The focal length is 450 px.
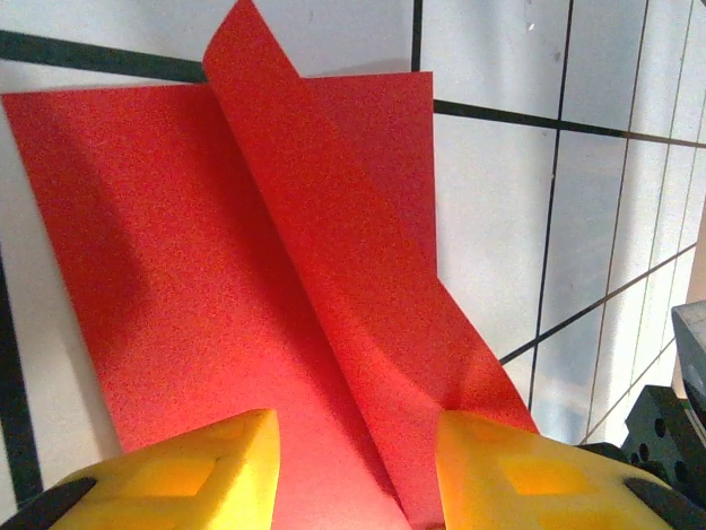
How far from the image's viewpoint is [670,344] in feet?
1.545

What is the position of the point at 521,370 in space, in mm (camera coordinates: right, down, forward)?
(79, 49, 209)

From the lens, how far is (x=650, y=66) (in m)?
0.267

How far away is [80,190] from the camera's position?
7.3cm

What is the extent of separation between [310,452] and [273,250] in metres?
0.057

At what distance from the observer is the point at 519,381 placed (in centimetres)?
21.0

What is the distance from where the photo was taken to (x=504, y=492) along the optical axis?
6.1cm

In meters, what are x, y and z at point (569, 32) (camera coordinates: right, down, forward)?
(0.091, -0.097, 0.186)

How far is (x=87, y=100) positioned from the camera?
0.233 feet

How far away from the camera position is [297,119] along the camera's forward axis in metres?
0.087

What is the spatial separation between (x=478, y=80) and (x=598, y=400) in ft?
0.858

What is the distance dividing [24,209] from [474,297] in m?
0.140

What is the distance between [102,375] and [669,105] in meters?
0.376

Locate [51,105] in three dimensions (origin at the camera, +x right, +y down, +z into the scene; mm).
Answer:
(-46, -24, 68)

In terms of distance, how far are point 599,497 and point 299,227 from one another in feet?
0.227

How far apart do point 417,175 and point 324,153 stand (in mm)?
48

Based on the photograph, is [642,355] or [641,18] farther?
[642,355]

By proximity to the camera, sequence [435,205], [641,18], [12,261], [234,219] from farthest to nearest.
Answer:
[641,18], [435,205], [234,219], [12,261]

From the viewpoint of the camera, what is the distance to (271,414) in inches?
3.37

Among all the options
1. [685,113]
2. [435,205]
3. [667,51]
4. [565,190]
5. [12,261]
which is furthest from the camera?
[685,113]

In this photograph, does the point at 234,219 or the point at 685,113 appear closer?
the point at 234,219

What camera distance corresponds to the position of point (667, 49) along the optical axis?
284 mm

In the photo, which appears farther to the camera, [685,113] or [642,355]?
[642,355]
